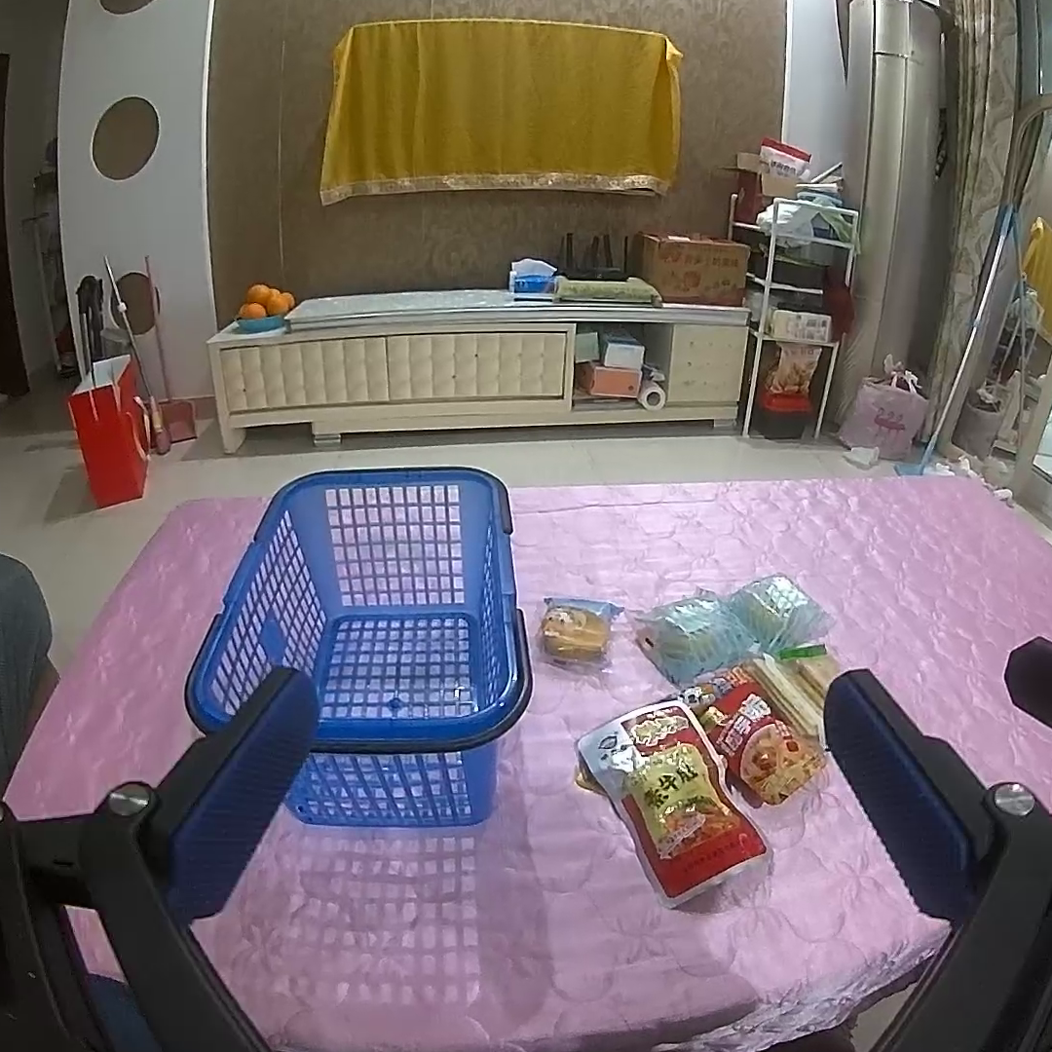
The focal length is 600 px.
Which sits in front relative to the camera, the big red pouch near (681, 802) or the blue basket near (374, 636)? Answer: The big red pouch, by the look of it.
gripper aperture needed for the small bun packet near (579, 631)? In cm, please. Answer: About 5.6 cm, judging by the image.
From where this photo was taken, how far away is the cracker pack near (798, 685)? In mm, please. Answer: The cracker pack near (798, 685) sits about 412 mm away.
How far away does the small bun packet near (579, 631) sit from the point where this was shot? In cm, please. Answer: I'd estimate 46.0 cm.
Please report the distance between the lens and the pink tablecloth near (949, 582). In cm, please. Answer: Close to 56.3 cm.
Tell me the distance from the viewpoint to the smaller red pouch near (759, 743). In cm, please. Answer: That's 36.1 cm.
